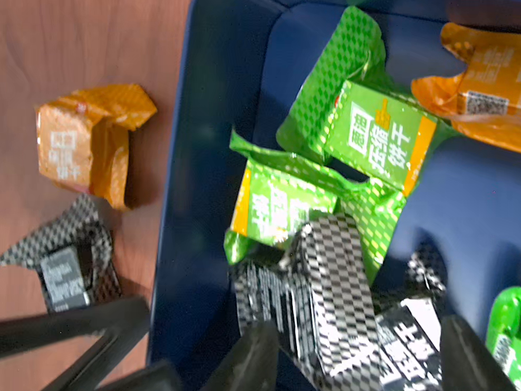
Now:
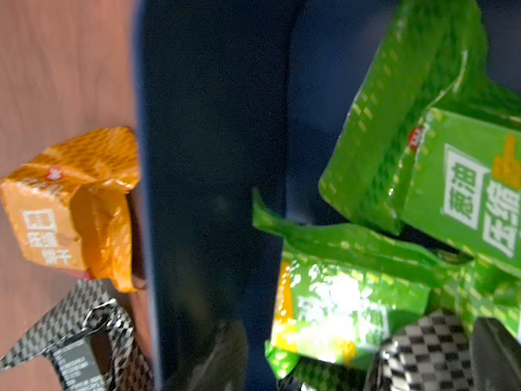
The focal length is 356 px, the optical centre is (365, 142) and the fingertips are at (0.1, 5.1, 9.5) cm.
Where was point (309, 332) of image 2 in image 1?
[257, 221]
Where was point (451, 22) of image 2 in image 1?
[364, 36]
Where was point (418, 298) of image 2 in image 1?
[329, 202]
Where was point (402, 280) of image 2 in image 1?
[320, 189]
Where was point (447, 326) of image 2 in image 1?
[346, 223]
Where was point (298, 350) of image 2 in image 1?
[249, 234]
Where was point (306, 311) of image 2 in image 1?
[257, 205]
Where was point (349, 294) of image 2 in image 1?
[287, 196]
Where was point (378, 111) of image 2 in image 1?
[319, 85]
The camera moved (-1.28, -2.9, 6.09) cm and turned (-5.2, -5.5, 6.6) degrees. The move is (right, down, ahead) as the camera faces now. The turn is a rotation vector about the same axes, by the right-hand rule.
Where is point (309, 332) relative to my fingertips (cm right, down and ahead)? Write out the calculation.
Match in image 1: (257, 221)
Lens distortion: small
With the camera's turn undone = (257, 221) rotated by (5.2, 5.5, -6.6) degrees = (302, 196)
Shift in y = 196 − 332 = -136 px
Pixels from centre = 196 − 142 = 54 px
Depth = (focal length × move down − pixels from centre × move ahead) / shift = (356 × (-2.9) − 54 × 6.09) / (-136) = (-1032.4 − 328.86) / (-136) = -1361.26 / (-136) = 10.0 cm
Right of the camera ≈ -1.6 cm
Down from the camera ≈ 5.0 cm
From the fingertips = (right, down, depth) − fingertips = (-1.6, 5.0, 10.0) − (0.1, 5.1, 9.5) = (-1.7, -0.1, 0.5) cm
Is that point where the fingertips would close? yes
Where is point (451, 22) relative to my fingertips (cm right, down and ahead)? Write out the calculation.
Match in image 1: (364, 36)
Lens distortion: small
With the camera's turn undone = (364, 36) rotated by (5.2, 5.5, -6.6) degrees = (384, -2)
Shift in x = 384 − 451 = -67 px
Pixels from centre = 384 − 365 = 19 px
Depth = (focal length × move right − pixels from centre × move ahead) / shift = (356 × (-1.28) − 19 × 6.09) / (-67) = (-455.68 − 115.71) / (-67) = -571.39 / (-67) = 8.5 cm
Right of the camera ≈ 2.1 cm
Down from the camera ≈ -2.7 cm
From the fingertips = (right, down, depth) − fingertips = (2.1, -2.7, 8.5) − (0.1, 5.1, 9.5) = (2.0, -7.8, -1.0) cm
Is that point where the fingertips would close? no
